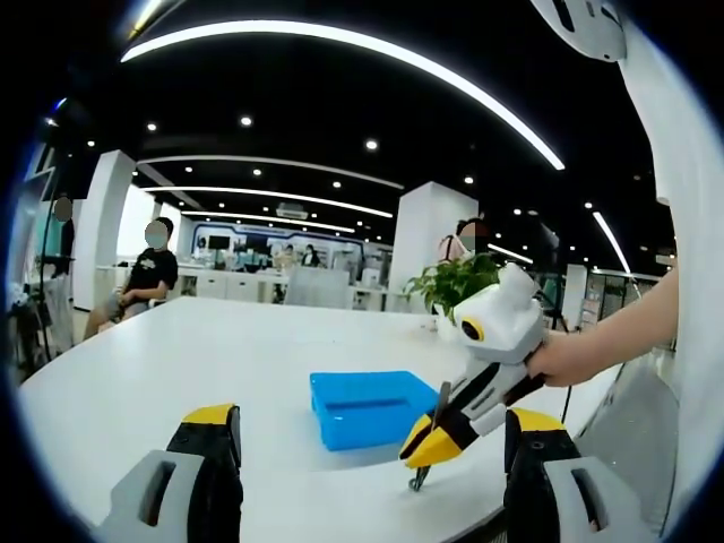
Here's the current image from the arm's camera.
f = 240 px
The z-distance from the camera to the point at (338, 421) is 227 mm.
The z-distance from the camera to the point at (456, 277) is 788 mm.
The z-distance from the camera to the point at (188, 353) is 381 mm.
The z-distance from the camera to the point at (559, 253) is 1656 mm.
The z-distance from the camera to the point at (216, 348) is 448 mm.
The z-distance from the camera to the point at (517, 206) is 3406 mm.
